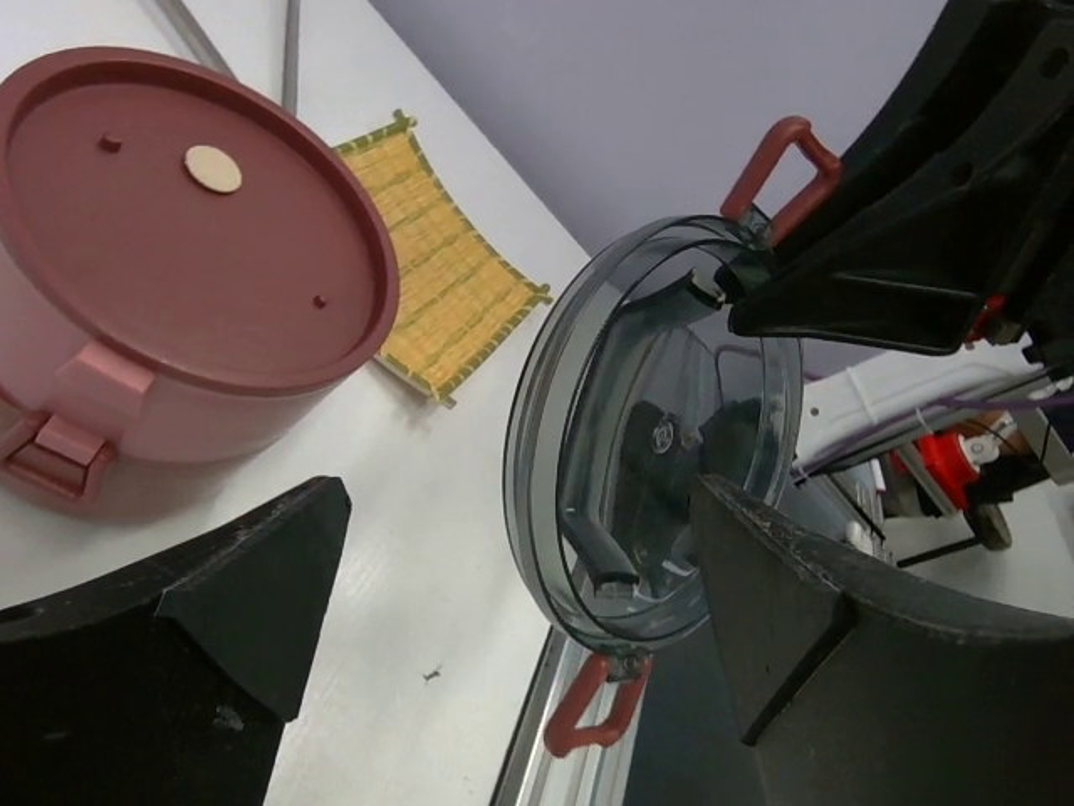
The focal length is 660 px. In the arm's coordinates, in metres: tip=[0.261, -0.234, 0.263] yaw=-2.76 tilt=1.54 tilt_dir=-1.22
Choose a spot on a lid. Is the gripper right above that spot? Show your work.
Lid: at (177, 214)
Spot straight below the gripper: (174, 694)
Gap right in the picture ~ -0.085 m
Gap up in the picture ~ 0.121 m
Picture right, in the arm's axes = (cos(yaw), sin(yaw)) = (cos(-2.76), sin(-2.76)) = (-0.928, -0.372)
Picture up, in the arm's axes = (-sin(yaw), cos(yaw)) = (0.372, -0.928)
Move = gap right * picture right + gap up * picture up = -0.085 * (-0.928, -0.372) + 0.121 * (0.372, -0.928) = (0.124, -0.081) m
New position = tip + move = (0.261, -0.234) + (0.124, -0.081) = (0.385, -0.315) m
Distance to move = sqrt(0.124**2 + (-0.081)**2) = 0.148 m
Lined up (within 0.02 m)? 0.148 >= 0.02, so no
